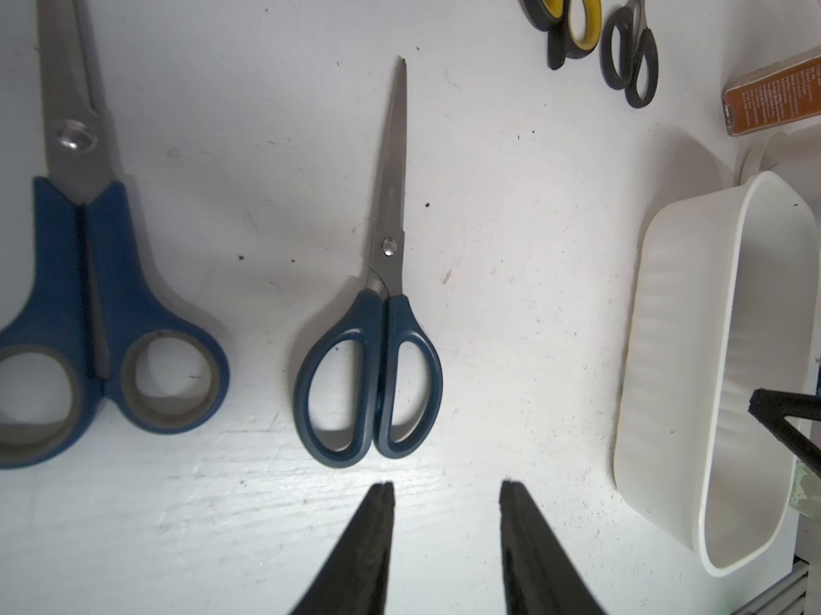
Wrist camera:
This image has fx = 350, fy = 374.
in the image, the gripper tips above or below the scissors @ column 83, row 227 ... below
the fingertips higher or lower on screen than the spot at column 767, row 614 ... higher
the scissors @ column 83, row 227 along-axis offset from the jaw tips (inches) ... 1.6
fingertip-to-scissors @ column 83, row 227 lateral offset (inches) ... 4.4 to the left
